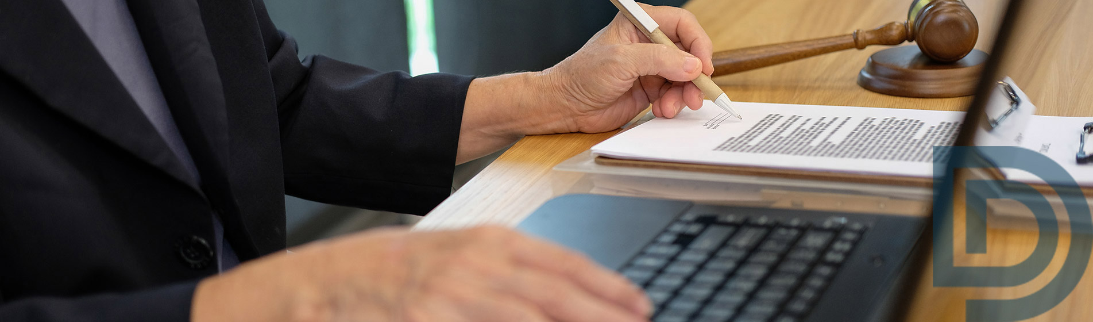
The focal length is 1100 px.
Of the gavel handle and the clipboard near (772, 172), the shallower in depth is the clipboard.
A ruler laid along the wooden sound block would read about 3.8 inches.
